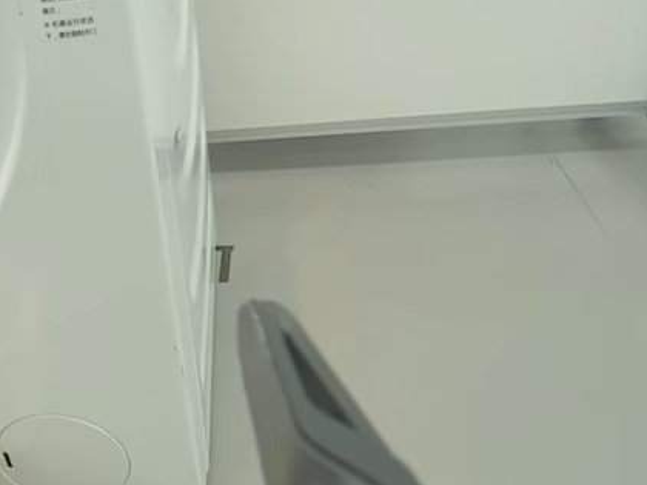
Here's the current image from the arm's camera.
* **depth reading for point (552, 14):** 971 mm
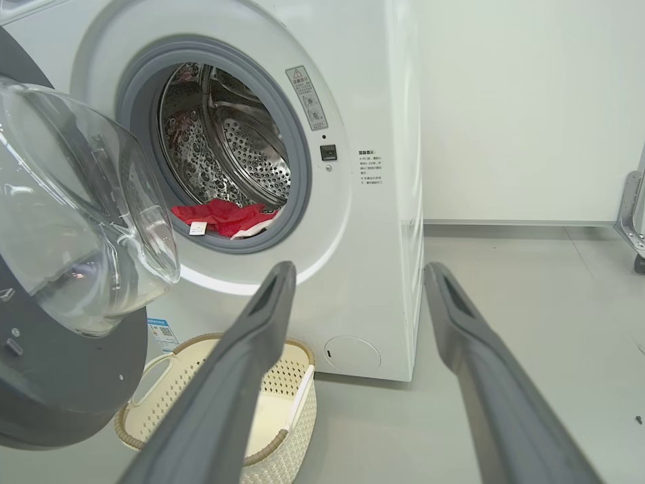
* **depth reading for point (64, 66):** 418 mm
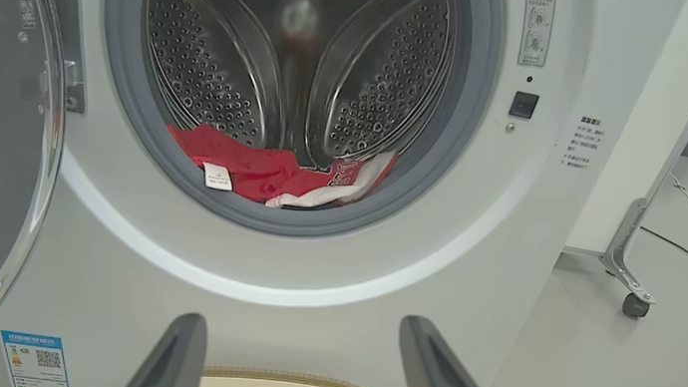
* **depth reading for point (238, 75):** 640 mm
